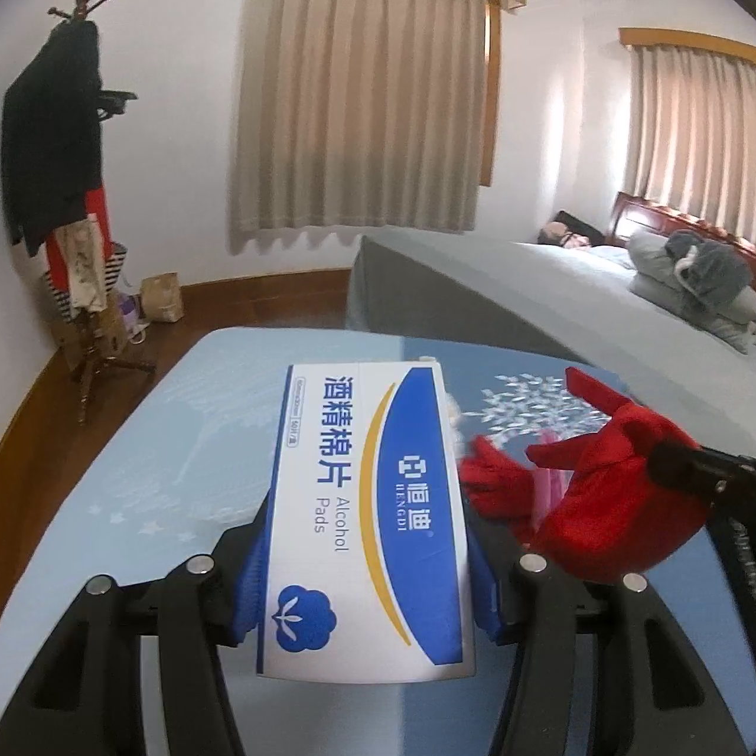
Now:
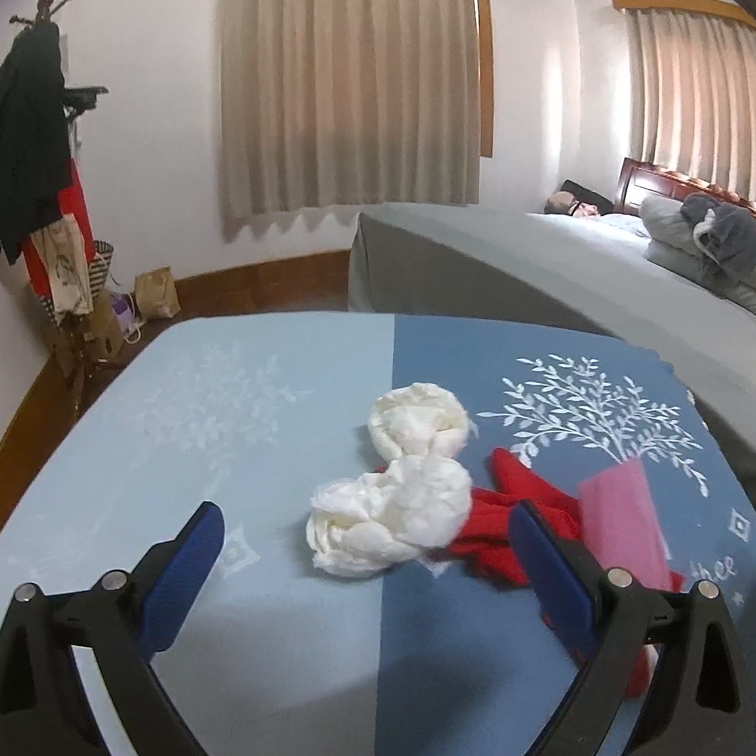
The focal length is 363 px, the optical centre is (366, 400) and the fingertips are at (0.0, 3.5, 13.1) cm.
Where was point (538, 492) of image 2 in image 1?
[506, 469]
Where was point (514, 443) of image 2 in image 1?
[489, 433]
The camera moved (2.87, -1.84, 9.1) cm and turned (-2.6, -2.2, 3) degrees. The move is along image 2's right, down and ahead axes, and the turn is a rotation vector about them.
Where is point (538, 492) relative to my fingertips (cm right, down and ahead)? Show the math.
Same point in image 1: (506, 469)
Lens distortion: too large to triangulate
Depth ≈ 18.6 cm
Right of the camera ≈ 9.9 cm
Down from the camera ≈ 5.3 cm
Offset = (right, down, depth) - fingertips = (9.9, 5.3, 18.6) - (0.0, 3.5, 13.1) = (9.9, 1.8, 5.5) cm
Is that point where the fingertips would close? no
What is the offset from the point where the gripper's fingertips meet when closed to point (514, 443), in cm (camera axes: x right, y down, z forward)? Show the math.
Same point in image 1: (489, 433)
Lens distortion: small
Corrected for the turn = (489, 433) rotated by (2.6, 2.2, -3) degrees = (506, 410)
Shift in y = 410 - 443 = -33 px
Pixels from centre = 410 - 400 = 10 px
Depth = (focal length × move down - pixels from centre × move ahead) / shift = (363 × (-1.84) - 10 × 9.1) / (-33) = (-667.92 - 91) / (-33) = -758.92 / (-33) = 23.0 cm
Right of the camera ≈ 10.0 cm
Down from the camera ≈ 2.9 cm
Offset = (right, down, depth) - fingertips = (10.0, 2.9, 23.0) - (0.0, 3.5, 13.1) = (10.0, -0.6, 9.9) cm
Is that point where the fingertips would close? no
